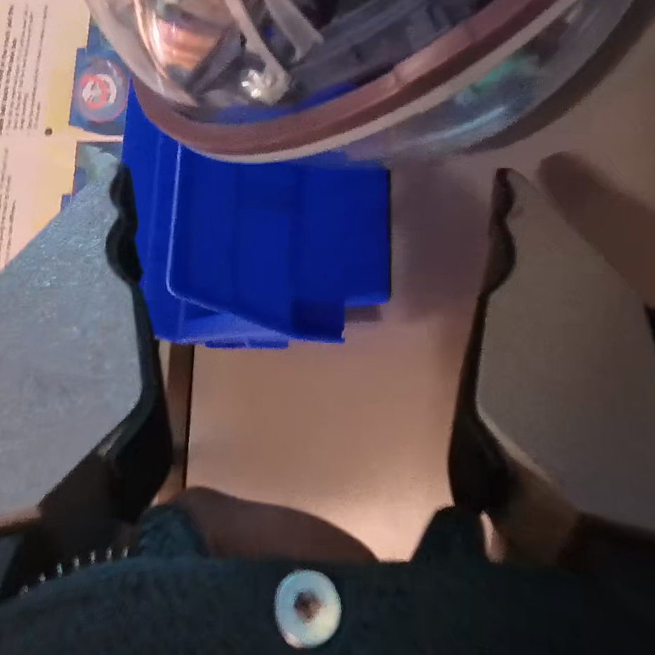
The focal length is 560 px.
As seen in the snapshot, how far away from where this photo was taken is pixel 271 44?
0.327ft

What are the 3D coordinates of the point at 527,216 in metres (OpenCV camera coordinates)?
(0.038, -0.023, 0.107)

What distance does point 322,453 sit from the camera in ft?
1.030

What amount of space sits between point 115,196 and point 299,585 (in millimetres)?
84

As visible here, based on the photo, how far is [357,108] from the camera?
3.95 inches

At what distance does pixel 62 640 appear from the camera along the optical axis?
0.054 meters

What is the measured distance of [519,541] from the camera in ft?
0.251

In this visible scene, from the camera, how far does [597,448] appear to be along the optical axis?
0.073 m

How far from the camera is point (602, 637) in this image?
0.055 m

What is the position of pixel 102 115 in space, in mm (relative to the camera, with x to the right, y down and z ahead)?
(-187, -179, 433)

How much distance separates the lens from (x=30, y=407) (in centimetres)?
7.4

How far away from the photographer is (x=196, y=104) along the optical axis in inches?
4.50

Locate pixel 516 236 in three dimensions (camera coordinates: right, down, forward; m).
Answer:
(0.034, -0.018, 0.102)
